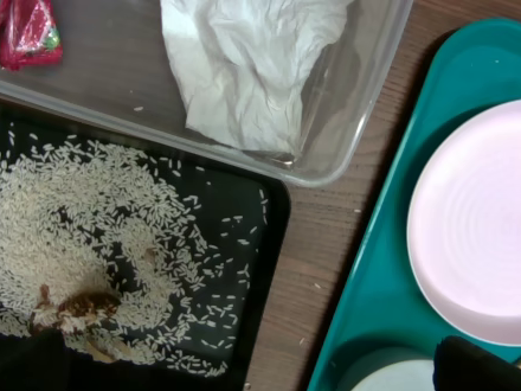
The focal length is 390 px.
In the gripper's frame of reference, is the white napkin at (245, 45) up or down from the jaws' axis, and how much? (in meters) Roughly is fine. up 0.06 m
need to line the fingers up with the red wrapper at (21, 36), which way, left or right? left
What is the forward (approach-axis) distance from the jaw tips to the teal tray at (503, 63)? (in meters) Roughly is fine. ~0.24 m
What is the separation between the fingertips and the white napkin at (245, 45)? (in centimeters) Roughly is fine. ~22 cm
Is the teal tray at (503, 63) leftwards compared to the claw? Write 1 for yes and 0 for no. 0
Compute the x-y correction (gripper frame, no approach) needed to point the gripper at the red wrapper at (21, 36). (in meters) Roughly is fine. left 0.16 m / up 0.07 m
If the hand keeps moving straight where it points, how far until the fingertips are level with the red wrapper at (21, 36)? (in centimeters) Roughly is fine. ~21 cm
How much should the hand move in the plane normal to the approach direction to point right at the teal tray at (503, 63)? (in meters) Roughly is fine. right 0.19 m / up 0.05 m
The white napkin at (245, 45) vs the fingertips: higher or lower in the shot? higher
